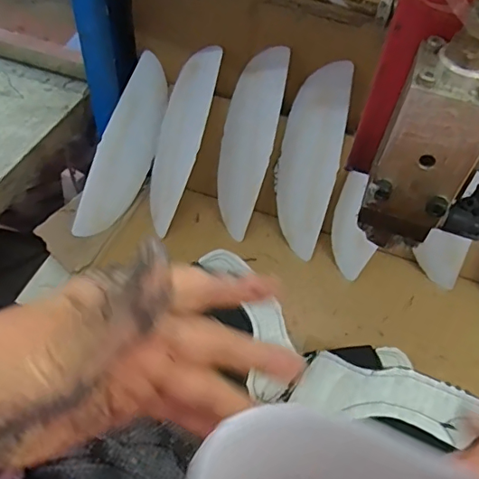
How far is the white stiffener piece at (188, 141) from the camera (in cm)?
59.2
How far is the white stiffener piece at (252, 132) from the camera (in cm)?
58.4
